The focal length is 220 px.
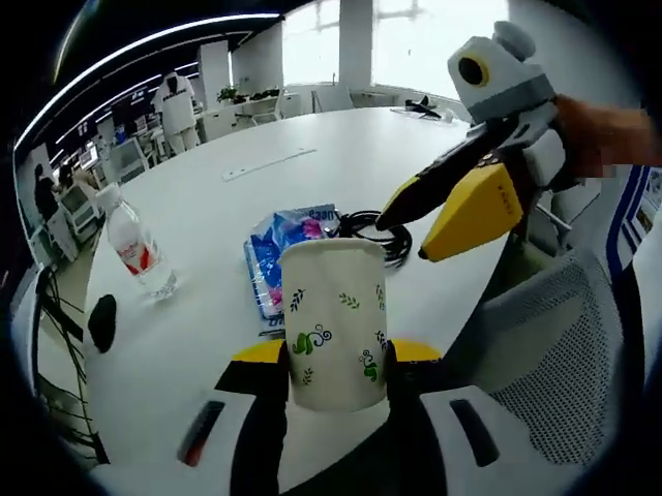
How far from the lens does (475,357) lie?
18.4cm

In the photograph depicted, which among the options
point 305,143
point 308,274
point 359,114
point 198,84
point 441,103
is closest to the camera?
point 308,274

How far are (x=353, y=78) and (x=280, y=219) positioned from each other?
3.325m

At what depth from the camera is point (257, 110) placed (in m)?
2.873

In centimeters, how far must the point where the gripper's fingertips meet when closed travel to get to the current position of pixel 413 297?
15.9

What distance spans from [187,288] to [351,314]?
0.908ft

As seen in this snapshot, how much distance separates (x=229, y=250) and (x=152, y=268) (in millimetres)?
128

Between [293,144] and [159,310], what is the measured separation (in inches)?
25.08

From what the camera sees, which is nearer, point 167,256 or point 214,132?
point 167,256

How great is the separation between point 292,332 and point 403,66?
120.23 inches

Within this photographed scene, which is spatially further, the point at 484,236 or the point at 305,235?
the point at 305,235

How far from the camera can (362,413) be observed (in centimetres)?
15.7

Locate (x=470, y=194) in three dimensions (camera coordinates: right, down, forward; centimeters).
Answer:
(4.6, -1.8, 6.5)

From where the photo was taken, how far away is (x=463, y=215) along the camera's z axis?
0.223 ft

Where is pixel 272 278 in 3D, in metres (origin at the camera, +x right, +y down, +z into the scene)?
(-0.078, 0.038, 0.248)

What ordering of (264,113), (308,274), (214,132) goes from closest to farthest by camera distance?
(308,274), (214,132), (264,113)

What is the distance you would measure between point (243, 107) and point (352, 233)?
143.31 inches

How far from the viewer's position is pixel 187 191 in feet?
1.529

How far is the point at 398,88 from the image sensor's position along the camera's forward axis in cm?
217.0

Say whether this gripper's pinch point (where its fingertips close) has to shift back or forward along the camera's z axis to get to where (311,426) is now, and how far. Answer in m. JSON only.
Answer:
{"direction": "forward", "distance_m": 0.023}

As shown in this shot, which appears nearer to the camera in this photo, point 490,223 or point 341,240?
point 490,223

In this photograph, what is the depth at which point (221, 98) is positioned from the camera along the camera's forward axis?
2.658m

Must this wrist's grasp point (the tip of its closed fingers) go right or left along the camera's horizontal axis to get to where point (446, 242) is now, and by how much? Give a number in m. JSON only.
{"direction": "right", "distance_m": 0.041}

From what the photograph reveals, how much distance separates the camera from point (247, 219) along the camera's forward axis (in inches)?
14.42

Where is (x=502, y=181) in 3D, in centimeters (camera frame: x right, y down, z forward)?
(5.9, -2.4, 6.0)

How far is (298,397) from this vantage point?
9.0cm

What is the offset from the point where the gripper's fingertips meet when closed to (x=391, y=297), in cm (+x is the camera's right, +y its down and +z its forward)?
(6.6, 1.0, 12.8)
